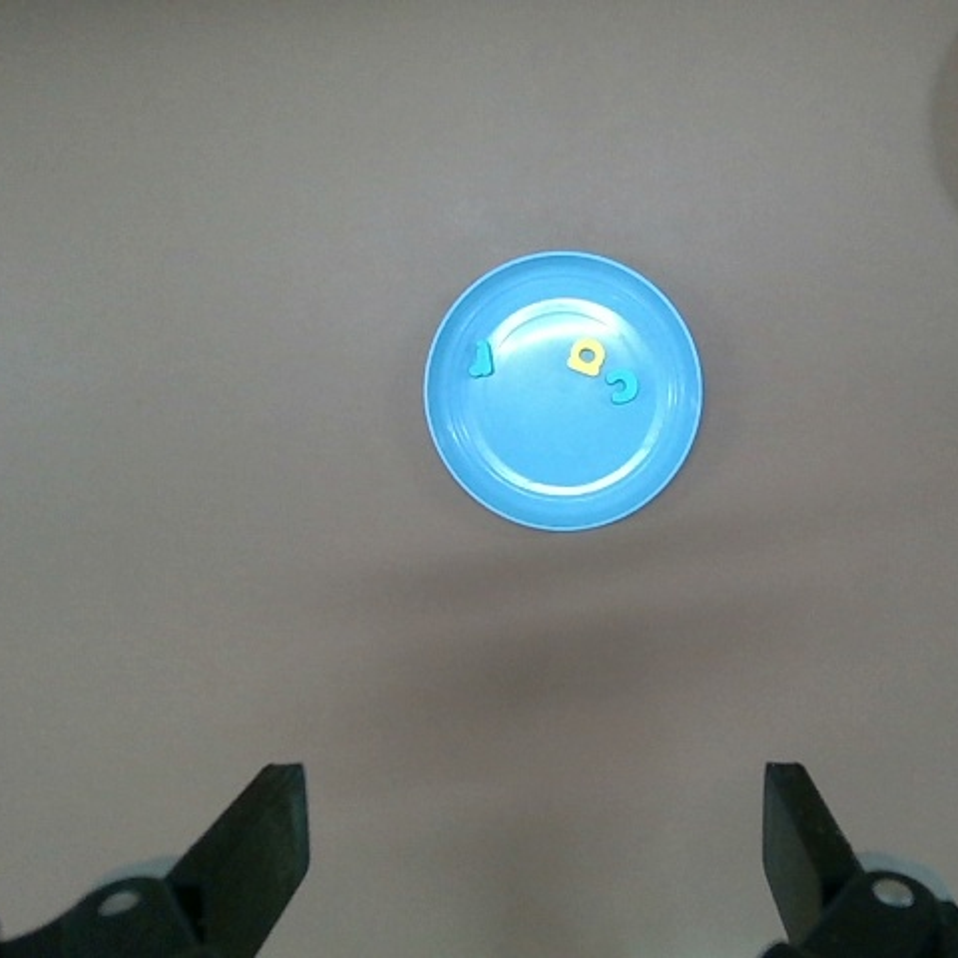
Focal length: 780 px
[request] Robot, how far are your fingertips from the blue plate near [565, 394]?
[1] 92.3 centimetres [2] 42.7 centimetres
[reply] 2
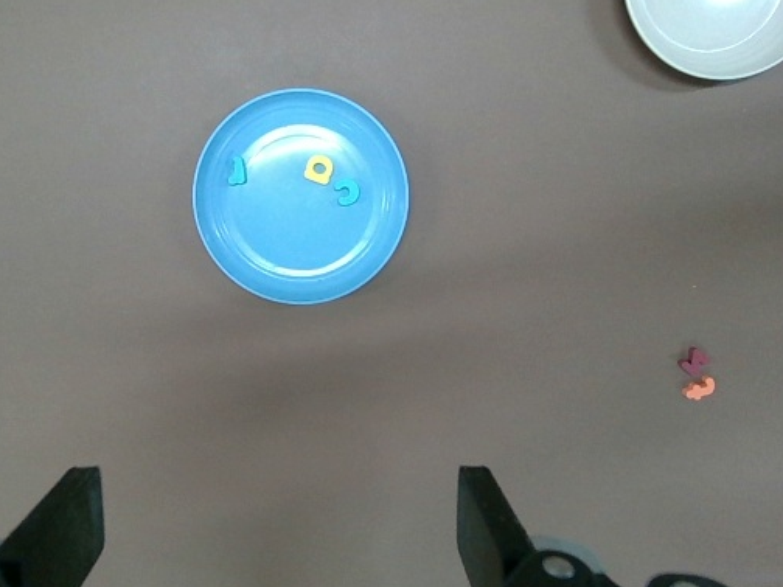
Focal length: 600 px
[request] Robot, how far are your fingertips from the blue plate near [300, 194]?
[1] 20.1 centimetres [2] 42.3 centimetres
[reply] 2
